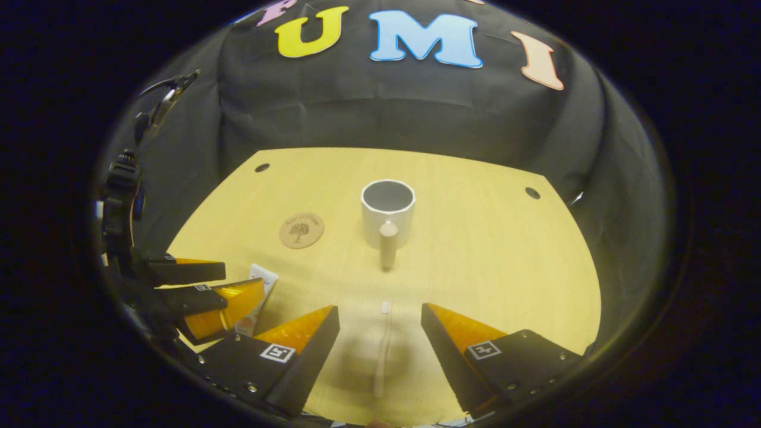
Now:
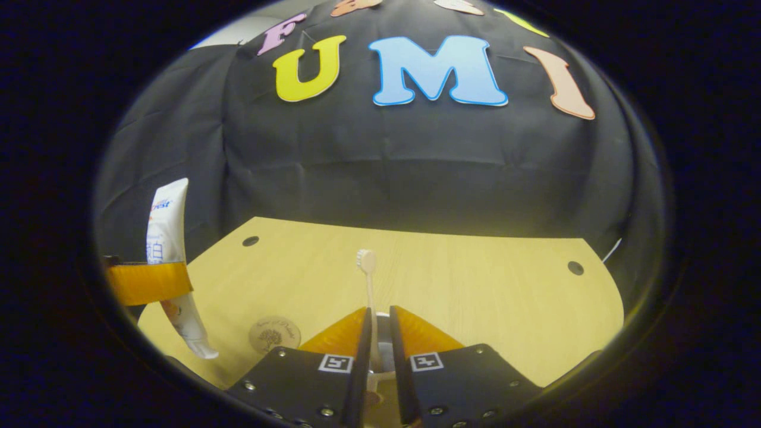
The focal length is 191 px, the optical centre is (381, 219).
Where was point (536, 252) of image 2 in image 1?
[496, 175]
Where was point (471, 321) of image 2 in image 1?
[443, 205]
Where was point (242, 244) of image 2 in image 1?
[255, 171]
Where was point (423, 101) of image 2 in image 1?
[411, 59]
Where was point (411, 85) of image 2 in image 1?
[403, 48]
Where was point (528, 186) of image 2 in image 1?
[492, 127]
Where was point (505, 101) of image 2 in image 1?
[480, 65]
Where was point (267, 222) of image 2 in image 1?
[274, 152]
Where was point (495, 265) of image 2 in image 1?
[461, 176]
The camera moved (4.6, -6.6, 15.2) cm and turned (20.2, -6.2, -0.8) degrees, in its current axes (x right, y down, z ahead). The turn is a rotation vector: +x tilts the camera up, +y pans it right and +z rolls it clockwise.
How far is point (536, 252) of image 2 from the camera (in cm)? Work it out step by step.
Same point in image 1: (496, 175)
Lens distortion: too large to triangulate
Depth ≈ 33.9 cm
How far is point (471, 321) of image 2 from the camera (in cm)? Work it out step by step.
Same point in image 1: (443, 205)
Lens distortion: too large to triangulate
Depth ≈ 22.1 cm
